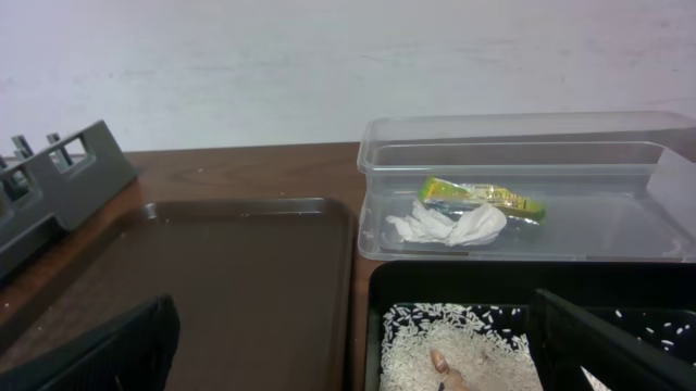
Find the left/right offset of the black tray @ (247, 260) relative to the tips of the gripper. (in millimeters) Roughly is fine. left 104mm
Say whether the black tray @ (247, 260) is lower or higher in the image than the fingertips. higher
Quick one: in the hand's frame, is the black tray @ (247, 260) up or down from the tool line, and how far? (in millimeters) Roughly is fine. down 146mm
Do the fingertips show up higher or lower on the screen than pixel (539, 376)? higher
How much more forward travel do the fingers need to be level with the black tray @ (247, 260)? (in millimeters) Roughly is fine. 236mm
